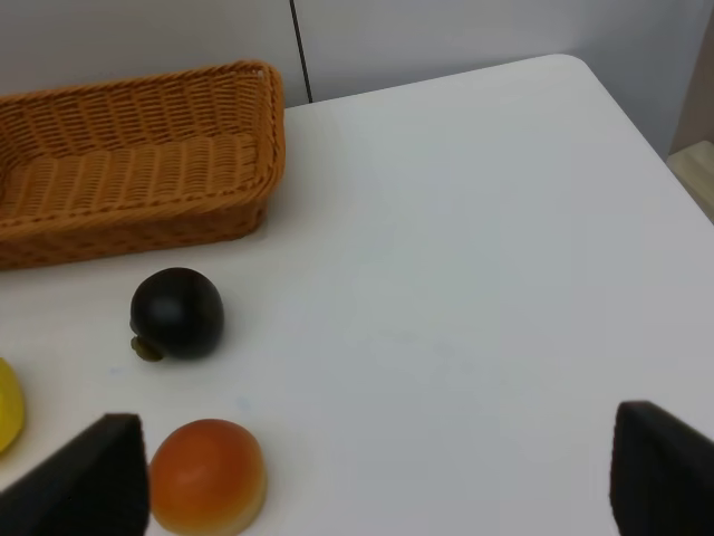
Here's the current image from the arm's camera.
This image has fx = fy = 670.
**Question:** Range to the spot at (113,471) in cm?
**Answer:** 10.5

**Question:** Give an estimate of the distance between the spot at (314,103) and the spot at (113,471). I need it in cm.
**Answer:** 59.9

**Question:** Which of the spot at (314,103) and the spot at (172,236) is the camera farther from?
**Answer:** spot at (314,103)

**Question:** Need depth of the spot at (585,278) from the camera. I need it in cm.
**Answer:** 47.1

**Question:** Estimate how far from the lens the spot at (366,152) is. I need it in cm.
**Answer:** 59.3

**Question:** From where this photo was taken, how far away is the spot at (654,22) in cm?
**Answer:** 64.0

